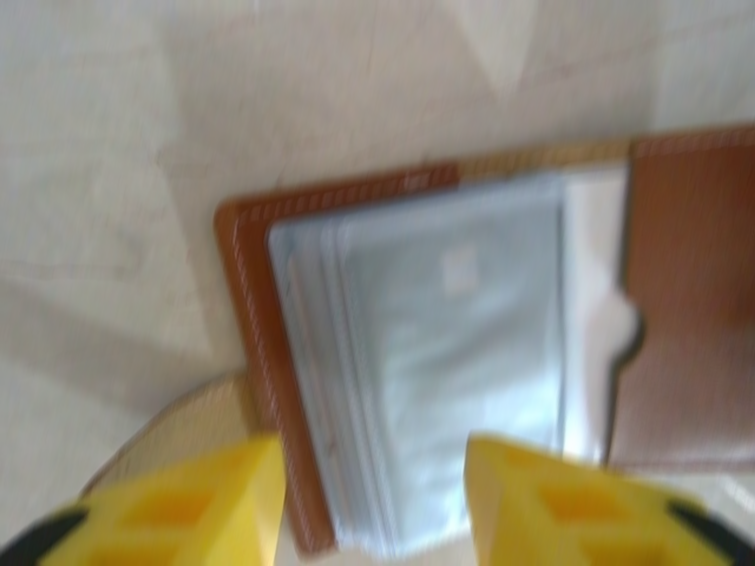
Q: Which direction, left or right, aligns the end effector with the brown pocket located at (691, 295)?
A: Right, no doubt.
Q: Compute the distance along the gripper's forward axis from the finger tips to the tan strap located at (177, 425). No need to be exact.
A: Close to 18 mm.
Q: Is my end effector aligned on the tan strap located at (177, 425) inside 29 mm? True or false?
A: False.
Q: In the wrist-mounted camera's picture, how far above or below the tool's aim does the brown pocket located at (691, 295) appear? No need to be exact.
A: Should be 16 mm up.
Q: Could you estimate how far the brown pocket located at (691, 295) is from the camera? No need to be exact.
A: Around 121 mm.
